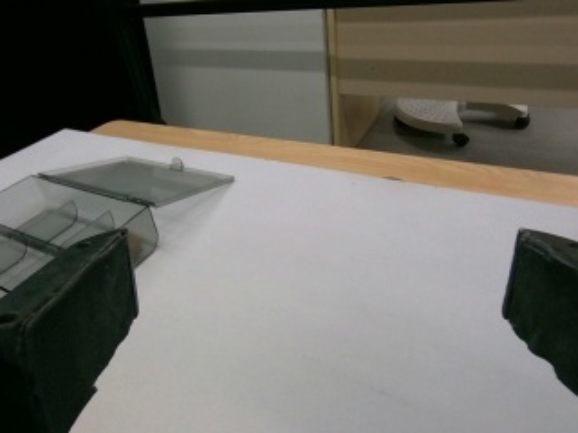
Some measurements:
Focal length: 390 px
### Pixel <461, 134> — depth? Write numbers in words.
one thousand seven hundred twenty-five millimetres

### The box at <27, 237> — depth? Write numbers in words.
three hundred sixty-six millimetres

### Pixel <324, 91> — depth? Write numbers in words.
one thousand four hundred ninety-two millimetres

